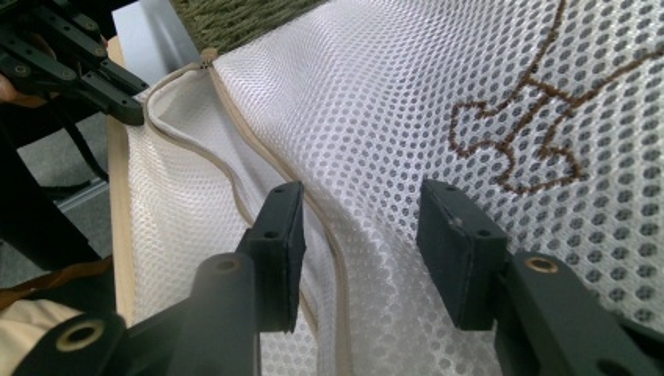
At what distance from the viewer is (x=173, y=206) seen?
202mm

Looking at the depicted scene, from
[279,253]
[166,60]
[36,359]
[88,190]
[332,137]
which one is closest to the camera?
[36,359]

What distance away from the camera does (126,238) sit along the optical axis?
216 mm

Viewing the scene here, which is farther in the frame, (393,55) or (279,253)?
(393,55)

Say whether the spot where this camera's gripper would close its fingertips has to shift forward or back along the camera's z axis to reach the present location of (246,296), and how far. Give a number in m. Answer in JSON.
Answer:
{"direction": "back", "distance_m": 0.052}

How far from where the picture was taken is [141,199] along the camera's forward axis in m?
0.209

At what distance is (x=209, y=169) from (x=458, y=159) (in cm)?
14.6

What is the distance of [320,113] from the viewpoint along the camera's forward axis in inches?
6.46

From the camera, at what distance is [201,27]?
23.2 cm

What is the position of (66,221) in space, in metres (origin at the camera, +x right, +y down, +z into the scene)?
(-0.345, 0.045, 0.440)

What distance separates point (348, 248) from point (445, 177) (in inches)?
1.78

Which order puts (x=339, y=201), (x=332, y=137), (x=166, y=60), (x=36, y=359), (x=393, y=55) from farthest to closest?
(x=166, y=60)
(x=393, y=55)
(x=332, y=137)
(x=339, y=201)
(x=36, y=359)

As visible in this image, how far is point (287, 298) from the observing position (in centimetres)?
7.5

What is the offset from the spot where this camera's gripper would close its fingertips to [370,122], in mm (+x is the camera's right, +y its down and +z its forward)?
(9, -36, 43)

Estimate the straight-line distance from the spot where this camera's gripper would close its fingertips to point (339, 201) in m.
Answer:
0.011

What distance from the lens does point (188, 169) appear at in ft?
0.698

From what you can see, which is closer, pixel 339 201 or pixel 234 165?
pixel 339 201

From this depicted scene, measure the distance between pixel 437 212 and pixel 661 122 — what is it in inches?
2.58

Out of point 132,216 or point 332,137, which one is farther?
point 132,216

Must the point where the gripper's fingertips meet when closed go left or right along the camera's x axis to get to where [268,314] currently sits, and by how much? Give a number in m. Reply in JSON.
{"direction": "left", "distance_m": 0.023}

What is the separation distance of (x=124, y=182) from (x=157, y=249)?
0.272ft

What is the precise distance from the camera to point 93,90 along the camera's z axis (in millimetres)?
220

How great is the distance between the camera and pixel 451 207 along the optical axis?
86 millimetres

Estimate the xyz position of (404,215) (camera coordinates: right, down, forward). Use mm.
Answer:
(26, 10, 122)

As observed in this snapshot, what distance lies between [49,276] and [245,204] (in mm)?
410

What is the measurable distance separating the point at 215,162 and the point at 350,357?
0.151 meters

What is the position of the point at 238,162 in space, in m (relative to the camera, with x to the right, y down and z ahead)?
(-0.056, -0.015, 0.205)
